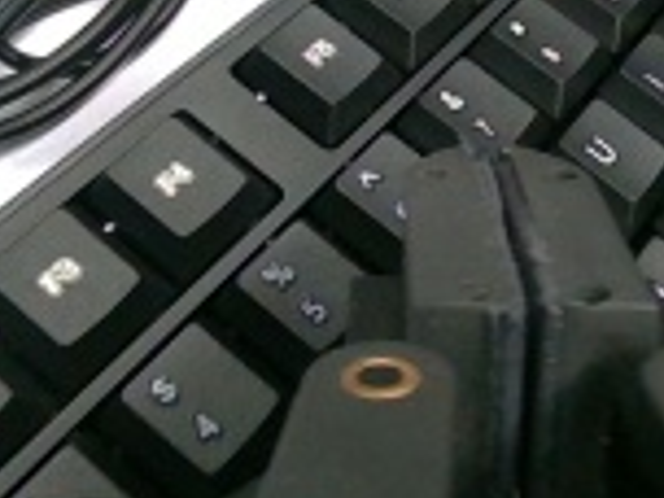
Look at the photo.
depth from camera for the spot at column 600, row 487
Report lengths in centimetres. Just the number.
8.0

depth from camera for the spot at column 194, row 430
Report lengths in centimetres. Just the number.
10.8

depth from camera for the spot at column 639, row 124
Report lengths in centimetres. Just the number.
13.9

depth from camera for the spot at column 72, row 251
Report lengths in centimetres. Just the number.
11.6

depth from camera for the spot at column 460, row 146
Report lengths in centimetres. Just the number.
12.9

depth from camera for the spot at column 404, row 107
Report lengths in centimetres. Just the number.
13.6

